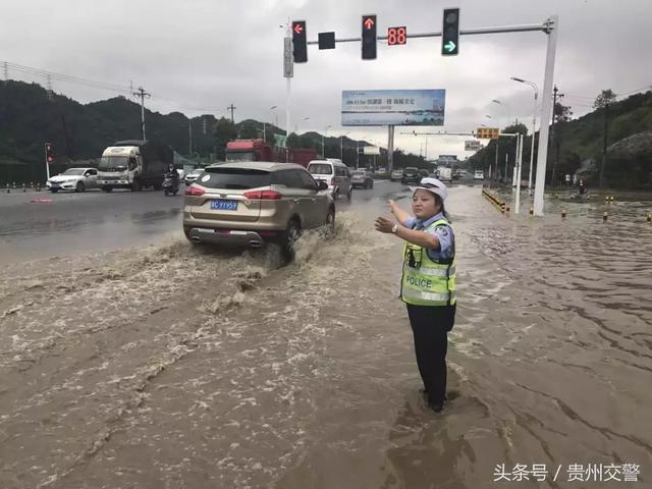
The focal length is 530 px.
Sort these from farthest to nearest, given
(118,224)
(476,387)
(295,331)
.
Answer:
(118,224)
(295,331)
(476,387)

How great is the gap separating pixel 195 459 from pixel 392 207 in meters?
2.13

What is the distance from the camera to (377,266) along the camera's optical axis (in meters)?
8.99

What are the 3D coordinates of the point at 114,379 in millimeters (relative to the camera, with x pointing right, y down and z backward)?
(-1615, 1031, -4023)

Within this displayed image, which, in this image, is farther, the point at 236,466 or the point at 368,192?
the point at 368,192

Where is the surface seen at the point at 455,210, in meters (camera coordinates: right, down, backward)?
(5.78, -1.52, -23.44)

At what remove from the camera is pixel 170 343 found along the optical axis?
15.8ft

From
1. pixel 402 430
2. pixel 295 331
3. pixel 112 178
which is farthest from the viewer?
pixel 112 178

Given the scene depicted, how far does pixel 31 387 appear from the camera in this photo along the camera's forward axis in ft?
12.5

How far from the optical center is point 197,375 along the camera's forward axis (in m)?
4.19

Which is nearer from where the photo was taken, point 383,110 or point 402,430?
point 402,430

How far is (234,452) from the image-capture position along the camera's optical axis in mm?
3143

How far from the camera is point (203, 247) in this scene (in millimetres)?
8875

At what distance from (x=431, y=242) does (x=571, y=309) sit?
3984 mm

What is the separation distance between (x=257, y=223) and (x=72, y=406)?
4712 mm

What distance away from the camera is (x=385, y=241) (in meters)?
11.9

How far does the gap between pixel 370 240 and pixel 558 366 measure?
7.45 m

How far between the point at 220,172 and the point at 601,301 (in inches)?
229

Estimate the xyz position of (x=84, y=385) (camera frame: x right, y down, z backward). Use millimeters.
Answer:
(-1791, 1044, -3898)

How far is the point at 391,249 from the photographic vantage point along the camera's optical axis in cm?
1092

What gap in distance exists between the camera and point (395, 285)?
7547mm

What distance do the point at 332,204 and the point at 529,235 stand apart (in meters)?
5.57

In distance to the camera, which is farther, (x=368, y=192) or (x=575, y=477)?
(x=368, y=192)
